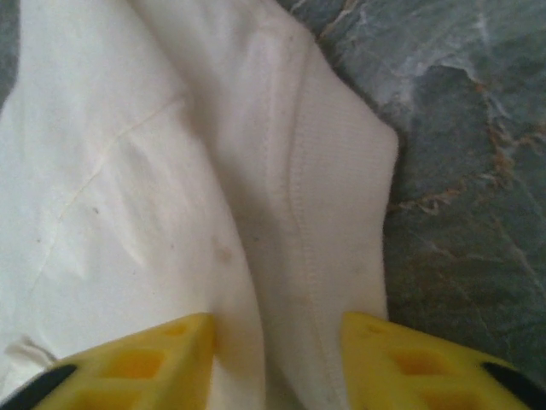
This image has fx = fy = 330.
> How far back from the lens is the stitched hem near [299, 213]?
~3.3 in
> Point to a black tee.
Black tee not found
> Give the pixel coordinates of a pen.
Can't see any pen
